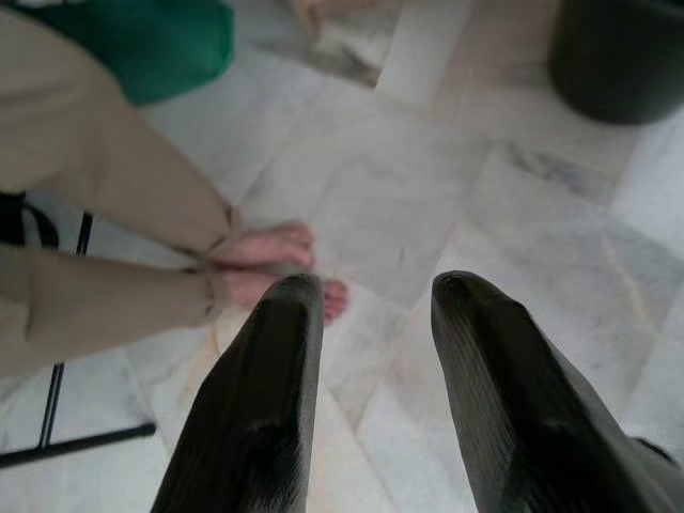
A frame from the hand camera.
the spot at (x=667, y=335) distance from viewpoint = 0.613 m
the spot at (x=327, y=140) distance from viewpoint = 0.797 m
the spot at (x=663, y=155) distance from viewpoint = 0.656 m
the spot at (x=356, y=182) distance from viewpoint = 0.766 m
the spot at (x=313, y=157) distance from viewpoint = 0.799 m
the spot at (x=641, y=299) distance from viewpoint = 0.628 m
